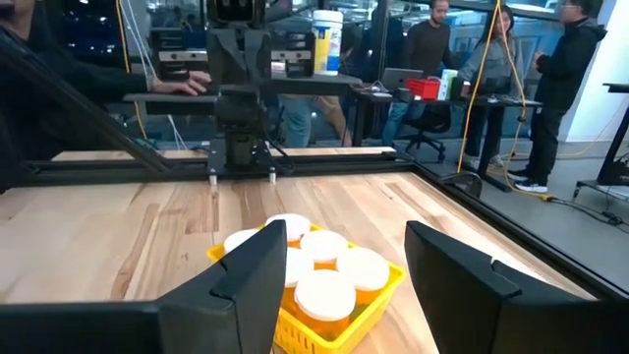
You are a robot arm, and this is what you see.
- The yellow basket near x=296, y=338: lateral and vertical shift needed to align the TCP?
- 2.9 cm left, then 14.1 cm down
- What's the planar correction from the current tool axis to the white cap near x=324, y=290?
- 0.7 cm left, then 11.1 cm down
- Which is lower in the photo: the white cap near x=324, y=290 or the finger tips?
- the white cap near x=324, y=290
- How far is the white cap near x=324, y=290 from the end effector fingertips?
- 15.0 cm
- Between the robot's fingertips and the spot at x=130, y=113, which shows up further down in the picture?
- the robot's fingertips
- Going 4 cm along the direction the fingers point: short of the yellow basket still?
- yep
